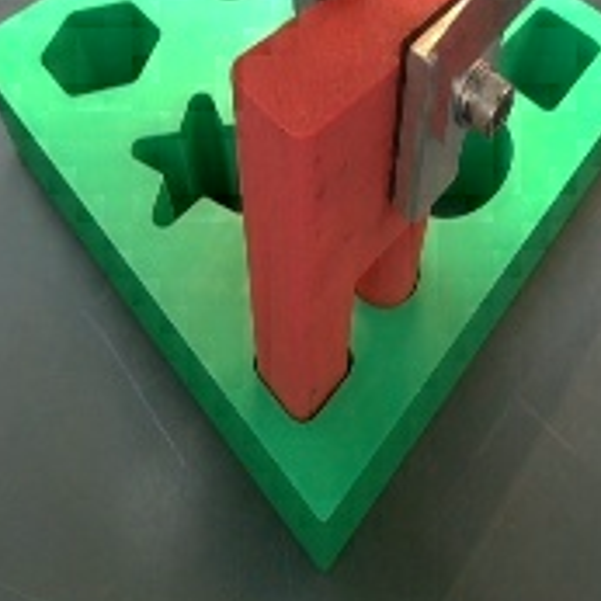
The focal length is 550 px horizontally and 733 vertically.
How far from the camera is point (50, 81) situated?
0.24 metres

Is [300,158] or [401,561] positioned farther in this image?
[401,561]

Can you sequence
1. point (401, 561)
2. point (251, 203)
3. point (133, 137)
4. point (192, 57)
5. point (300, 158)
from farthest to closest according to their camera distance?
point (192, 57)
point (133, 137)
point (401, 561)
point (251, 203)
point (300, 158)

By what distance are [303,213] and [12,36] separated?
0.669 ft

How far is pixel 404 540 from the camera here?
203mm

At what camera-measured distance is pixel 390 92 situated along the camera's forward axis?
0.12m

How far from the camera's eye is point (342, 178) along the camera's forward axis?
4.64 inches

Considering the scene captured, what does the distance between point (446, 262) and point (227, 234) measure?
8.0cm

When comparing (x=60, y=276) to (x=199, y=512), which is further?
(x=60, y=276)

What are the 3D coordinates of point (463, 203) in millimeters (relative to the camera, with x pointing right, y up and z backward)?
(80, 36, -259)

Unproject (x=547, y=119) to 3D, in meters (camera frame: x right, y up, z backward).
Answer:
(0.106, 0.058, -0.222)

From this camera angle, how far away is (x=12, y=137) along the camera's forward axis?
0.27 m

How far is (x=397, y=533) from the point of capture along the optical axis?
20.4cm

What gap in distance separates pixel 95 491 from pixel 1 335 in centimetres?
7.3

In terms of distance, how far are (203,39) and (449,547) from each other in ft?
0.63

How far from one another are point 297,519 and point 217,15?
6.94 inches

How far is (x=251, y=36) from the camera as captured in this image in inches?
9.81

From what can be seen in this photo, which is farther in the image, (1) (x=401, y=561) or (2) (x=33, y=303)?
(2) (x=33, y=303)

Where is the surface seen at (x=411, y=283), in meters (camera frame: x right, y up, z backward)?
(0.038, 0.005, -0.184)

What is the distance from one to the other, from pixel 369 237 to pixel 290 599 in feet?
0.36

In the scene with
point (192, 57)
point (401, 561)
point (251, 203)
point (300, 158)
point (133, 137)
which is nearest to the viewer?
point (300, 158)

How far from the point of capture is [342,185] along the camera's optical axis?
11.9cm

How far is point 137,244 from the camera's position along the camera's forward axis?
201mm
